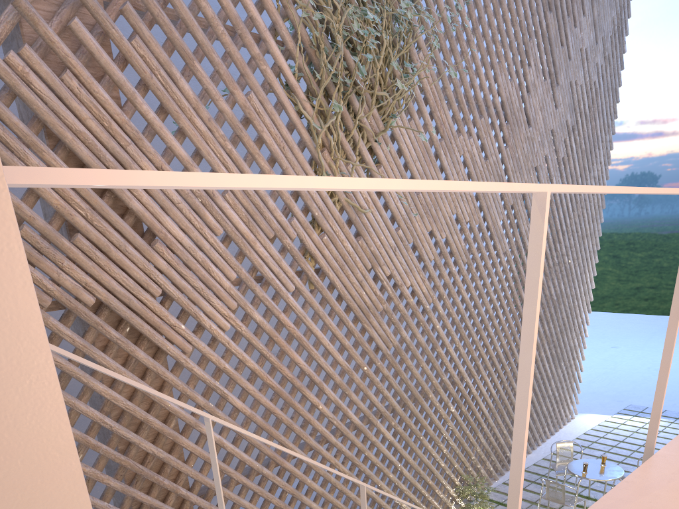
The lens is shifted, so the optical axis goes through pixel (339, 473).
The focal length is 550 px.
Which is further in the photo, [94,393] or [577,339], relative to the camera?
[577,339]

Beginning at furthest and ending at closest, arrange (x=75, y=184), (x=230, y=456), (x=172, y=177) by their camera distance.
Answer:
(x=230, y=456) → (x=172, y=177) → (x=75, y=184)

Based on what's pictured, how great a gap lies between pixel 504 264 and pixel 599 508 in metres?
3.06

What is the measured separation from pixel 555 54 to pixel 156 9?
9.85ft

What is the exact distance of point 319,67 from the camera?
2020mm

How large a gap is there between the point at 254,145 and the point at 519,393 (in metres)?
1.64

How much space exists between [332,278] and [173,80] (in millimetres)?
906

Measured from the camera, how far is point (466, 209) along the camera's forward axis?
304 centimetres

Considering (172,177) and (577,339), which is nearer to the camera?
(172,177)

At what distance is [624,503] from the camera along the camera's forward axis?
935 millimetres

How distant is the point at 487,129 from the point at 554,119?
986 mm

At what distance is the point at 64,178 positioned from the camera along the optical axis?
10.9 inches

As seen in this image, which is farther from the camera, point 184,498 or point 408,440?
point 408,440

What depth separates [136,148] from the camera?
157 centimetres

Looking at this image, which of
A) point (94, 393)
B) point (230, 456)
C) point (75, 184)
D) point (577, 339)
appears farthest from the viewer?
point (577, 339)

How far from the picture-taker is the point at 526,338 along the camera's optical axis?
26.2 inches

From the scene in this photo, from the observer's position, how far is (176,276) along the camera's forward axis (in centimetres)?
175

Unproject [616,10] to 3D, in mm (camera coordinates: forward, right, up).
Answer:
(4067, 2063, 3451)

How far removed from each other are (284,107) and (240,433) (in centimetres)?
118

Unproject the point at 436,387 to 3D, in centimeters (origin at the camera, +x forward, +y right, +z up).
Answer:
(323, 57, 51)

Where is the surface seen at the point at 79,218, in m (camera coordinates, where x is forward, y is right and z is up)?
(1.49, -0.71, 0.70)

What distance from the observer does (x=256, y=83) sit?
182 centimetres

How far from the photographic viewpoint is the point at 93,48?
1427 millimetres
